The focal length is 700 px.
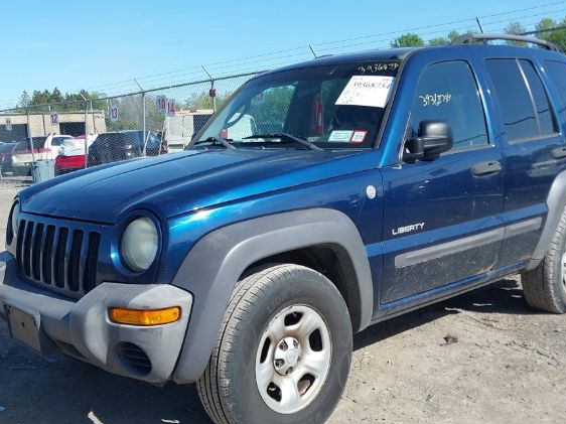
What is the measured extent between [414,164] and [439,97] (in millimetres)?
561

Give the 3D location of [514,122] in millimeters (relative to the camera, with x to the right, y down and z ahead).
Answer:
(1497, -578, 4642)

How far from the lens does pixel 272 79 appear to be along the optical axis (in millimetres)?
4755

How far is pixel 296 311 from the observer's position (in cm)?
324

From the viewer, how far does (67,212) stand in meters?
3.39

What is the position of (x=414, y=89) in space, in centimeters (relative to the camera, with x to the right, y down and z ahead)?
(74, -69, 400)

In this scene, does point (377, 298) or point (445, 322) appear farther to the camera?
point (445, 322)

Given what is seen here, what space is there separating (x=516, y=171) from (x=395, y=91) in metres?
1.12

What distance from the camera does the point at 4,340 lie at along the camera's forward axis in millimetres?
4970

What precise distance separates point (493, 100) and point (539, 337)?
1619mm

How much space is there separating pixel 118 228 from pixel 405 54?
6.73 feet

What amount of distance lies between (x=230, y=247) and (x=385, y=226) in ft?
3.41

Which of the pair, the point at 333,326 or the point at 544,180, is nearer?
the point at 333,326

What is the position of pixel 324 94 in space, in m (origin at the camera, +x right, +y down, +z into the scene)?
(0.25, -0.70, 4.23)

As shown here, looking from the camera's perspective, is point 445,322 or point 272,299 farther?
point 445,322

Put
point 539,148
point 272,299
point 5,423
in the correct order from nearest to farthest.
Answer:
point 272,299, point 5,423, point 539,148

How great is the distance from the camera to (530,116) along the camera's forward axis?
4.82m

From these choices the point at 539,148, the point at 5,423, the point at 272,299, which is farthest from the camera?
the point at 539,148

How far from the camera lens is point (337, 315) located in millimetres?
3399

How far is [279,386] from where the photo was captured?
10.7 ft

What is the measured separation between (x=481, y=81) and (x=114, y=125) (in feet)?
50.7

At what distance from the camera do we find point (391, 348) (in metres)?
4.58

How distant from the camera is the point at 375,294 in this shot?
3713 mm
